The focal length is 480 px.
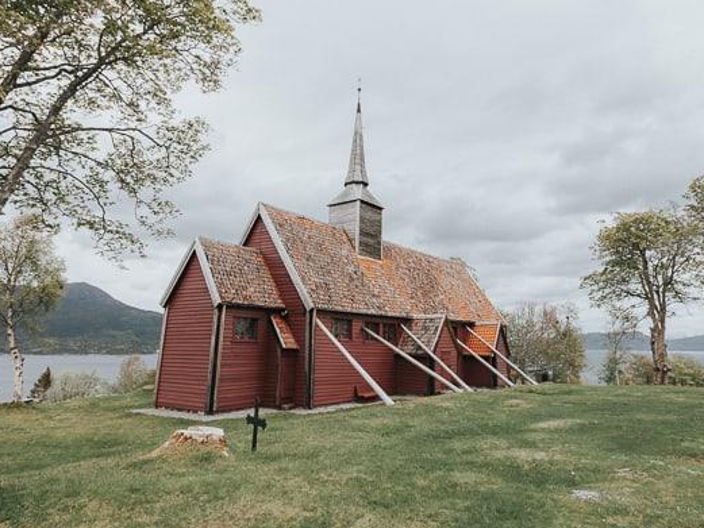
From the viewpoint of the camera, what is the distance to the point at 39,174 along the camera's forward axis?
14.6 m

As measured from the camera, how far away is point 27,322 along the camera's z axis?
3204 cm

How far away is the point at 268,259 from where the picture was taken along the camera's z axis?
2392 cm

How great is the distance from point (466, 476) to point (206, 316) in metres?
14.0

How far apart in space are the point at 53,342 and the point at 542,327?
49.4 meters

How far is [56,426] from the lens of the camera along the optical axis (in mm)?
17405

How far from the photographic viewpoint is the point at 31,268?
31335 mm

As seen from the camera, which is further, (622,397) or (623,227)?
(623,227)

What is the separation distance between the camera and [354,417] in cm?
1715

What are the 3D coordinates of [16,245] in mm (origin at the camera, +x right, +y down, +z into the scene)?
(-19896, -1190, 30936)

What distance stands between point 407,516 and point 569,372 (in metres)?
53.1

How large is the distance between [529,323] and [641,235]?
26594 mm

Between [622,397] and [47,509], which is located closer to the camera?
[47,509]

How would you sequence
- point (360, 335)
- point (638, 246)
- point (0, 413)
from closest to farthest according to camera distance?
point (0, 413) → point (360, 335) → point (638, 246)

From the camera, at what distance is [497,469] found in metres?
9.99

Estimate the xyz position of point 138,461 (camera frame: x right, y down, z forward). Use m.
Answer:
(-4.48, 4.19, 10.93)

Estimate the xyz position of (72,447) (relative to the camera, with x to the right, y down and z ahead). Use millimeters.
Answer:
(-7384, 4888, 13841)

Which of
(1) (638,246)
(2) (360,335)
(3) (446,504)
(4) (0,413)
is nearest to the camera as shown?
(3) (446,504)

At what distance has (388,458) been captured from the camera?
11036 millimetres

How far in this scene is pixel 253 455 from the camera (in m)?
11.5

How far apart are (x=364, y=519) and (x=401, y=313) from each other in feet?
65.1

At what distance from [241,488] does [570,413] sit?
42.6 feet

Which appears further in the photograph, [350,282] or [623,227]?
[623,227]
